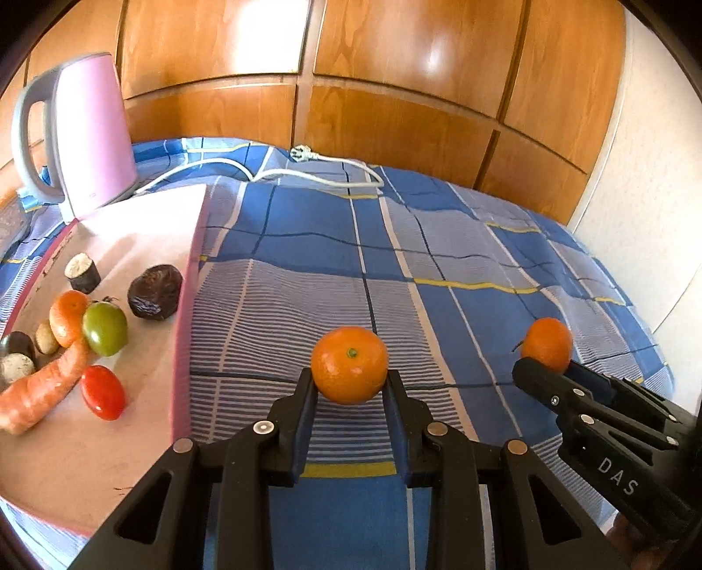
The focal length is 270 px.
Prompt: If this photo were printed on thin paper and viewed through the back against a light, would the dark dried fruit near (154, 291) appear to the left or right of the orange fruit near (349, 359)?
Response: right

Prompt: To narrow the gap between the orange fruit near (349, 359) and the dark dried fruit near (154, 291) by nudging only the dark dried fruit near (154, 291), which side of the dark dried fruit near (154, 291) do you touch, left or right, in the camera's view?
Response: left

